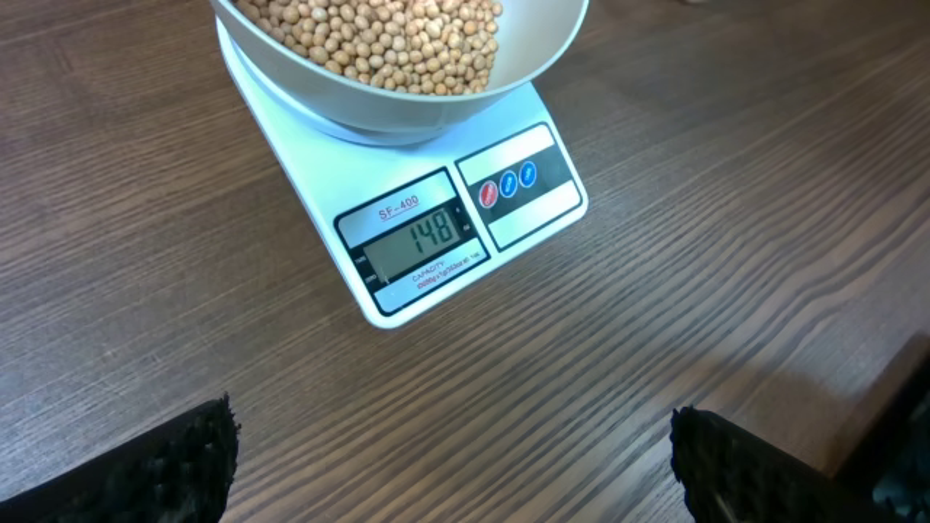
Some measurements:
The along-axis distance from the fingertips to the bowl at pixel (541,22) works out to 0.18 meters.
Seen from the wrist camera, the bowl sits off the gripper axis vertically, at 0.08 meters up.
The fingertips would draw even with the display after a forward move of 0.16 meters.
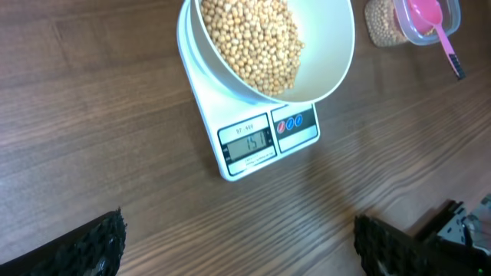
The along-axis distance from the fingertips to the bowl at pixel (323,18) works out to 0.23 meters.
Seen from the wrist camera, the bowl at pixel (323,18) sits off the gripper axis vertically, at 0.07 meters up.
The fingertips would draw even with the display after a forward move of 0.19 meters.
